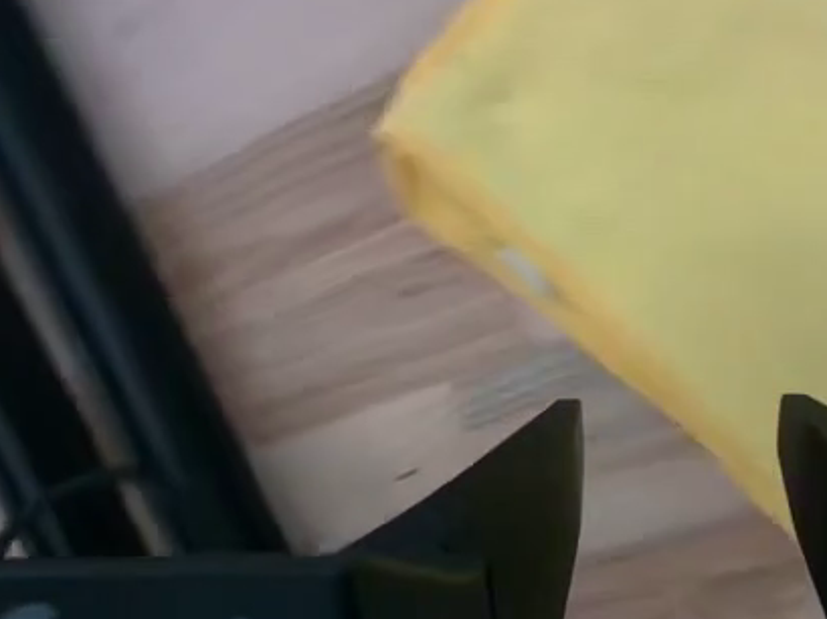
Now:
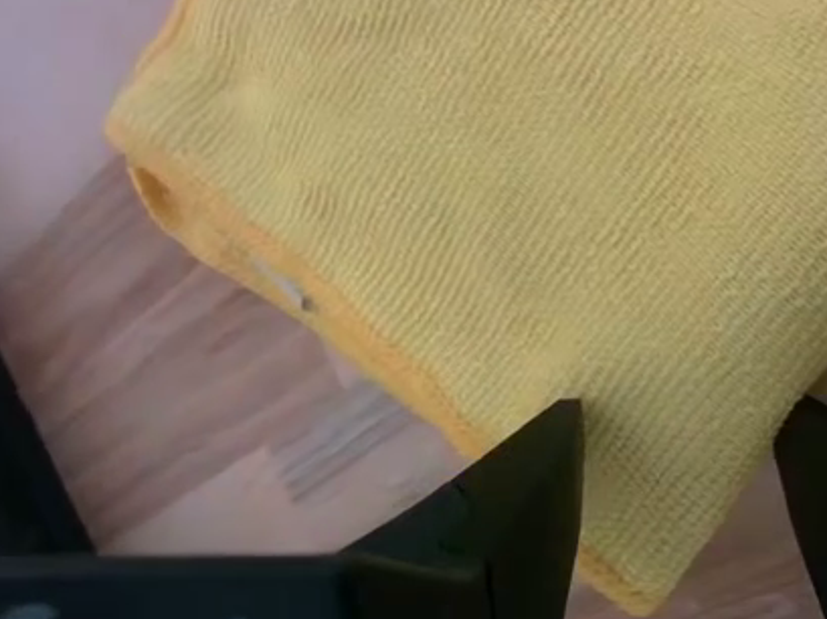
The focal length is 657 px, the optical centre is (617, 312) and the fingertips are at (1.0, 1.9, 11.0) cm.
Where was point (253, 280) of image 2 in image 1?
[492, 263]
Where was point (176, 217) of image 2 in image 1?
[423, 197]
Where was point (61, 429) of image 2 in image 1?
[221, 338]
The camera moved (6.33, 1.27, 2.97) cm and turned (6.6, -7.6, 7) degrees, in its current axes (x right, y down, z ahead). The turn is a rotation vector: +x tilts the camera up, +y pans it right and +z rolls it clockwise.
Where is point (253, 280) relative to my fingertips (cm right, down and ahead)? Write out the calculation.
Same point in image 1: (492, 263)
Lens distortion: small
Corrected for the turn = (492, 263) rotated by (-6.6, 7.6, -7) degrees = (580, 349)
Parallax in x = 580 − 253 = 327 px
Pixels from centre = 580 − 617 = -37 px
Depth = (focal length × move right − pixels from centre × move ahead) / parallax = (657 × 6.33 − (-37) × 2.97) / 327 = (4158.81 − (-109.89)) / 327 = 4268.7 / 327 = 13.1 cm
Right of the camera = (x − centre x) × depth / focal length = (253 − 617) × 13.1 / 657 = -7.3 cm
Down from the camera = (y − centre y) × depth / focal length = (280 − 312) × 13.1 / 657 = -0.6 cm
Offset = (right, down, depth) − fingertips = (-7.3, -0.6, 13.1) − (1.0, 1.9, 11.0) = (-8.3, -2.5, 2.1) cm
Would the fingertips close on that exact spot? no
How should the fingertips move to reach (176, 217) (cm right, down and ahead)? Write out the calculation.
Same point in image 1: (423, 197)
Lens distortion: small
Corrected for the turn = (423, 197) rotated by (-6.6, 7.6, -7) degrees = (509, 294)
Parallax in x = 509 − 176 = 333 px
Pixels from centre = 509 − 617 = -108 px
Depth = (focal length × move right − pixels from centre × move ahead) / parallax = (657 × 6.33 − (-108) × 2.97) / 333 = (4158.81 − (-320.76)) / 333 = 4479.57 / 333 = 13.5 cm
Right of the camera = (x − centre x) × depth / focal length = (176 − 617) × 13.5 / 657 = -9.1 cm
Down from the camera = (y − centre y) × depth / focal length = (217 − 312) × 13.5 / 657 = -2.0 cm
Offset = (right, down, depth) − fingertips = (-9.1, -2.0, 13.5) − (1.0, 1.9, 11.0) = (-10.1, -3.9, 2.5) cm
Would the fingertips close on that exact spot? no
